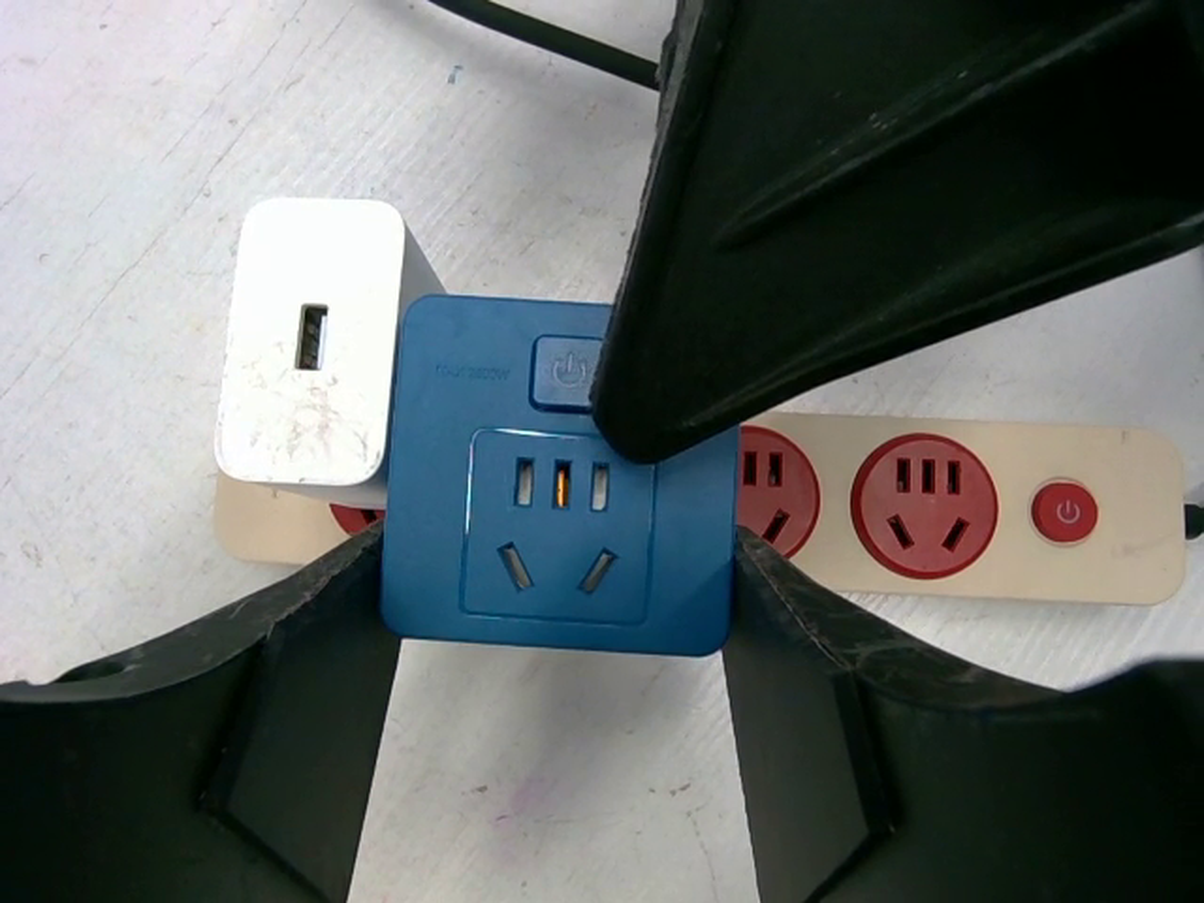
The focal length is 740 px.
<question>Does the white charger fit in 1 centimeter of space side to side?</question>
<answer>Nope</answer>
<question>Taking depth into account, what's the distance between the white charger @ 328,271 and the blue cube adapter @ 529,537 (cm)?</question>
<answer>6.2</answer>
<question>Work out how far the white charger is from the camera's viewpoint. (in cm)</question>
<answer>13.6</answer>
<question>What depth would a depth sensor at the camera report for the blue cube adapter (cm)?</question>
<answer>12.8</answer>
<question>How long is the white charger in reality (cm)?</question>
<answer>5.5</answer>
